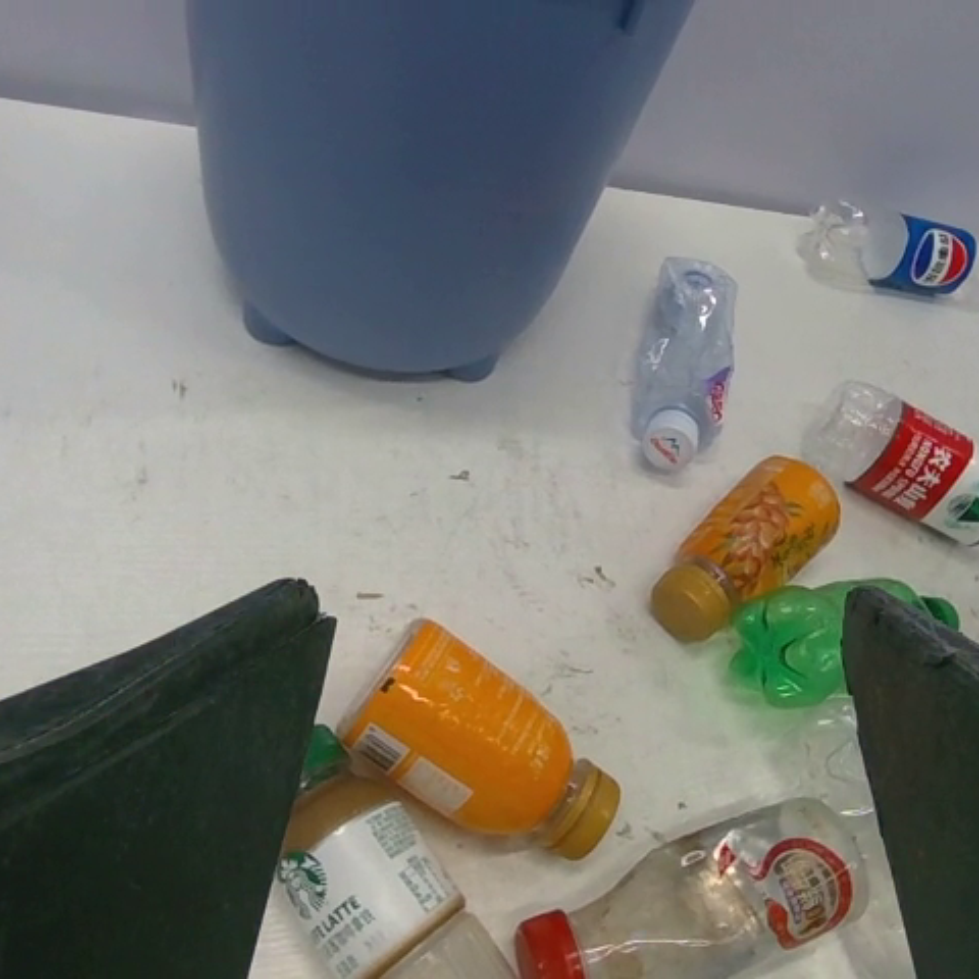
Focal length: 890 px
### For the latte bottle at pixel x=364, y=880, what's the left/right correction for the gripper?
Approximately 8.3 cm to the left.

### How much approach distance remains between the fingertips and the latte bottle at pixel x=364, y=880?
Roughly 1.2 cm.

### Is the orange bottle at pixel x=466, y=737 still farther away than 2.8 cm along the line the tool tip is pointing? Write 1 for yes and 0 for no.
1

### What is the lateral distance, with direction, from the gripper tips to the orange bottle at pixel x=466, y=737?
Probably 5.3 cm to the left.

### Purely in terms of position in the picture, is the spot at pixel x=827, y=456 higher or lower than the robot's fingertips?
The spot at pixel x=827, y=456 is higher in the picture.

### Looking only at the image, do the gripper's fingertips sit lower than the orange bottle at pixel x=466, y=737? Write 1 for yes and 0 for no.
0.

